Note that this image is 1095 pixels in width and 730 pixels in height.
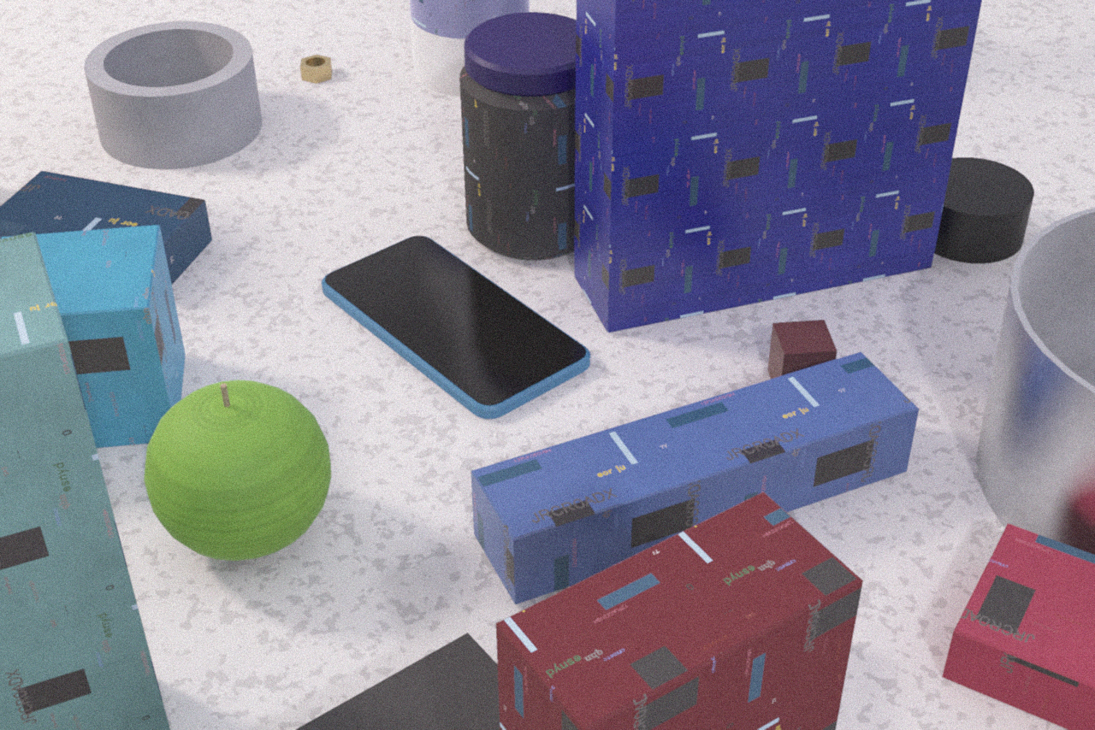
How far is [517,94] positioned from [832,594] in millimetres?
423

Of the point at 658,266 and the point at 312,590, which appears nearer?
the point at 312,590

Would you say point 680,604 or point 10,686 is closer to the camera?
point 680,604

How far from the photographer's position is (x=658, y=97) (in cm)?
66.2

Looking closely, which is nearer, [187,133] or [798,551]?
[798,551]

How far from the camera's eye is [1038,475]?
0.59 m

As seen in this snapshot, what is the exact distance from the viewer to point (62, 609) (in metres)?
0.45

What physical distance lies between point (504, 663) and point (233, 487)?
24.5 centimetres

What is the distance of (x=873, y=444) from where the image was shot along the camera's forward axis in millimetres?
633

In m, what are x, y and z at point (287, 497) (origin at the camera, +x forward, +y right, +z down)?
(0.582, -0.103, 0.052)

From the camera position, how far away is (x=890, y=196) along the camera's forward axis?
0.74 m

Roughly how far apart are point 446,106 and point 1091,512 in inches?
19.50

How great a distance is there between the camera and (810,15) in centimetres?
66.1

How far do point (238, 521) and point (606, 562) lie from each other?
0.15 m

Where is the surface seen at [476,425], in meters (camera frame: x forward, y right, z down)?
(0.683, -0.033, 0.028)

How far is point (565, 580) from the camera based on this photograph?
59.9 centimetres

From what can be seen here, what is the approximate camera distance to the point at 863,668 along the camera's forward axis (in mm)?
569
